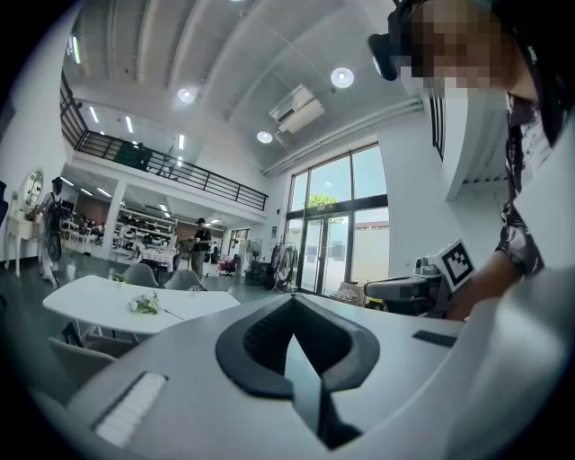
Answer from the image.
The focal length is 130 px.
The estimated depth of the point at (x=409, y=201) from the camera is 2.16 m.
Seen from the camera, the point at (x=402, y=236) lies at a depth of 2.20 m.
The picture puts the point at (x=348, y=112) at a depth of 3.12 m.
